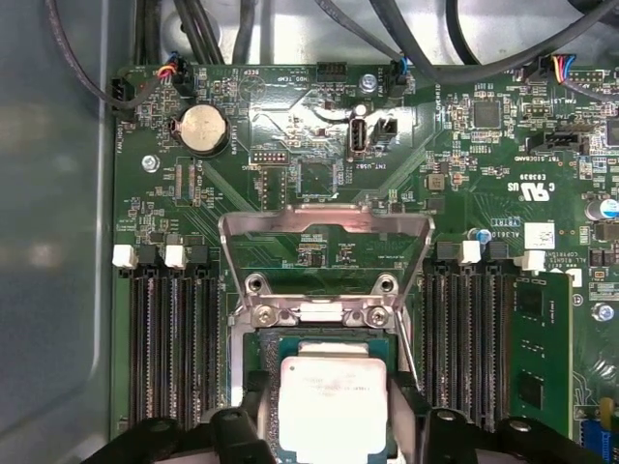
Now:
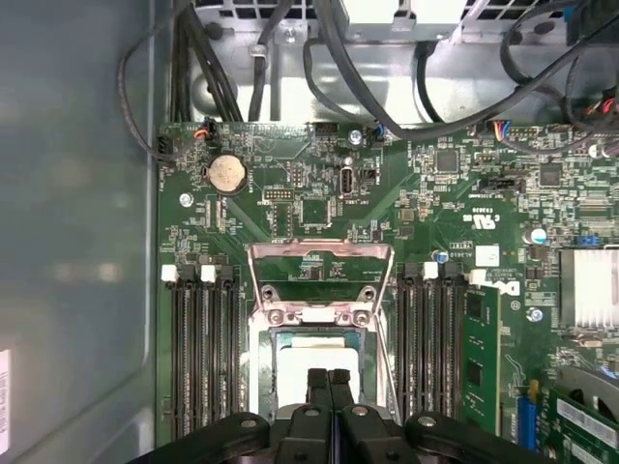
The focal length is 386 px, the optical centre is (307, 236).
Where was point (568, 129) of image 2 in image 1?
out of view
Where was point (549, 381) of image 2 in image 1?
out of view
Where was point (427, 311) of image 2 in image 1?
[462, 307]
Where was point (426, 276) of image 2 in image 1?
[464, 261]
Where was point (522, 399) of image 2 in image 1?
[589, 423]
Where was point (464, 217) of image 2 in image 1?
[509, 186]
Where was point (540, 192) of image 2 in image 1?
[607, 154]
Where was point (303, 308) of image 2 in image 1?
[301, 304]
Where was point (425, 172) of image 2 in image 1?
[458, 128]
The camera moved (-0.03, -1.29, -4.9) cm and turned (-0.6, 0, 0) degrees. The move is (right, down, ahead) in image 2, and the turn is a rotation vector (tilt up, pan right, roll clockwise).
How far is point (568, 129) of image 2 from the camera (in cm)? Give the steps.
In image 1: out of view, so can't triangulate
Depth ≈ 21.4 cm
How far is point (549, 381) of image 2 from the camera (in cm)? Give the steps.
In image 1: out of view, so can't triangulate
Depth ≈ 21.1 cm
